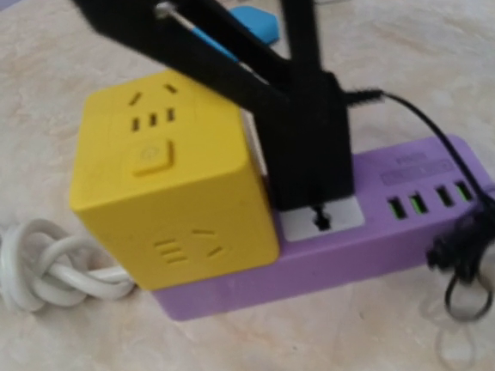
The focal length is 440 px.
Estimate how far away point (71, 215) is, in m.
0.249
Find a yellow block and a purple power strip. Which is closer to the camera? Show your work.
Yellow block: at (167, 188), depth ≈ 12.8 cm
Purple power strip: at (392, 241), depth ≈ 17.4 cm
Depths: 12.8 < 17.4
Answer: yellow block
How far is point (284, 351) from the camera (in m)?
0.178
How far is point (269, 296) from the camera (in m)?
0.190
